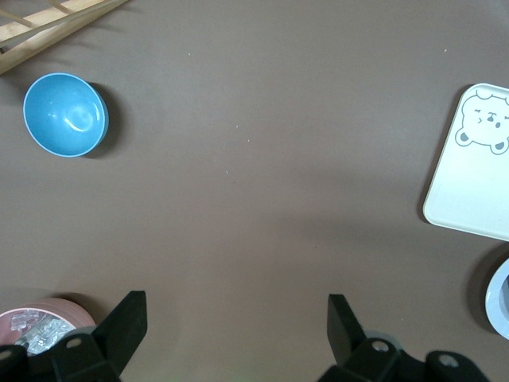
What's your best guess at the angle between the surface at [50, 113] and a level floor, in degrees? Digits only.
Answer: 41
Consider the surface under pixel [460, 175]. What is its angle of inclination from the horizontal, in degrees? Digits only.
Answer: 1
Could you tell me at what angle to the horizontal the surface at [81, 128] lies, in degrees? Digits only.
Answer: 5
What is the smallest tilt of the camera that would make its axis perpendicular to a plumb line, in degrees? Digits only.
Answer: 79
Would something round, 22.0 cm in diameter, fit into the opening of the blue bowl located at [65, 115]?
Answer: no
